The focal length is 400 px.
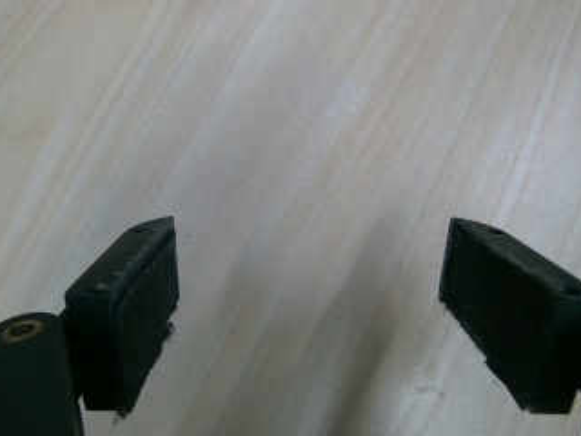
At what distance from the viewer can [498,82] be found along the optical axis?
0.141m

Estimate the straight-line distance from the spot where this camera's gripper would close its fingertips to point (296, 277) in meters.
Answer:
0.020

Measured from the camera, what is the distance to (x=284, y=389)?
0.123 m

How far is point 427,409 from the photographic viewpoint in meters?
0.122

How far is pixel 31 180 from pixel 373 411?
0.139 meters

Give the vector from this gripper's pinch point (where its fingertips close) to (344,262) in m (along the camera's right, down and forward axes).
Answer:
(0.012, 0.007, 0.016)

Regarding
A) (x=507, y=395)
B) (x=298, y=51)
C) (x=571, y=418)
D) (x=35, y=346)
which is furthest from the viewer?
(x=298, y=51)

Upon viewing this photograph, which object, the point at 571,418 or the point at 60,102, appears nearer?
the point at 571,418

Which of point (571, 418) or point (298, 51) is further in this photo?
point (298, 51)

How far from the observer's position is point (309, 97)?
5.55 inches

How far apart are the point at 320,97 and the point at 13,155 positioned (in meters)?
0.112

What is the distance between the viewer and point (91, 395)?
0.069m

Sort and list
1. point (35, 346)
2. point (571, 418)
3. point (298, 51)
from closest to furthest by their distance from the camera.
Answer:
point (35, 346) → point (571, 418) → point (298, 51)

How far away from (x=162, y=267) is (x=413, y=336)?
0.082 metres

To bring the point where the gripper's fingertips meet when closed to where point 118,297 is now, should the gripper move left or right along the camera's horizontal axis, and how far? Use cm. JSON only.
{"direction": "left", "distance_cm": 3.5}

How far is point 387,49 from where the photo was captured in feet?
0.472

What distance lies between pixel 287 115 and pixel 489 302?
0.089m

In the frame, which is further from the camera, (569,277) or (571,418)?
(571,418)

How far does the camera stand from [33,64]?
14.4cm

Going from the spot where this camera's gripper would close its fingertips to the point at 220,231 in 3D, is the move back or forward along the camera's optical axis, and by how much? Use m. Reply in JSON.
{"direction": "forward", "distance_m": 0.018}

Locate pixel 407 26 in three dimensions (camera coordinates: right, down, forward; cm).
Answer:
(4.3, -7.0, 14.6)

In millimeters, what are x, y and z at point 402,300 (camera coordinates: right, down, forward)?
(36, 26, 128)

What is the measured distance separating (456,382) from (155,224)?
0.333 ft

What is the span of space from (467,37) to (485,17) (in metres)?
0.011

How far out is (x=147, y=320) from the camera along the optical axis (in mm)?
77

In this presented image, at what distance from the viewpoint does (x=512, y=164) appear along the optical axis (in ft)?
0.445

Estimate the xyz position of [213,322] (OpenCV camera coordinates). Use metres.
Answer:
(-0.025, 0.034, 0.127)
